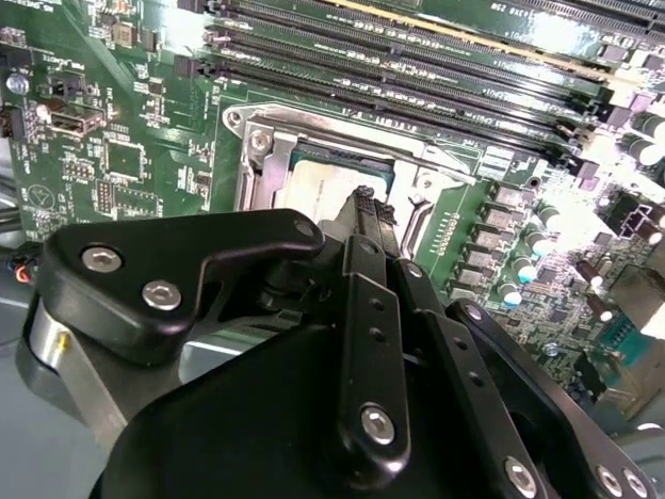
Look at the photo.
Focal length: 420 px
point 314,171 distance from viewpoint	6.7 inches
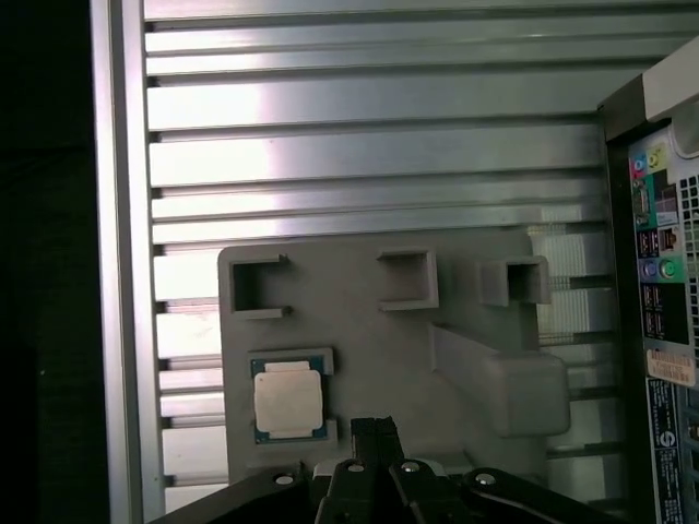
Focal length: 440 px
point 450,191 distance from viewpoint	12.2 inches
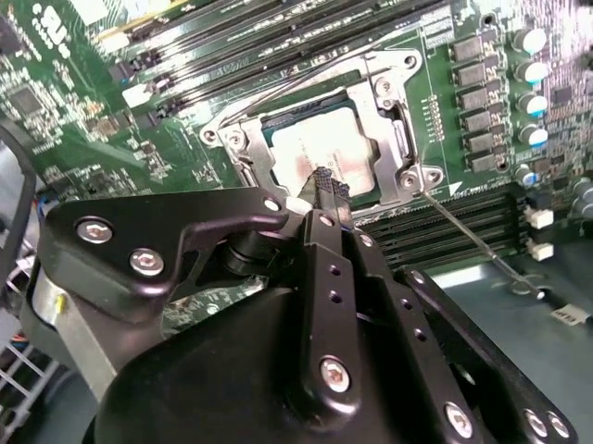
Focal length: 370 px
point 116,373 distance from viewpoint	2.4 inches
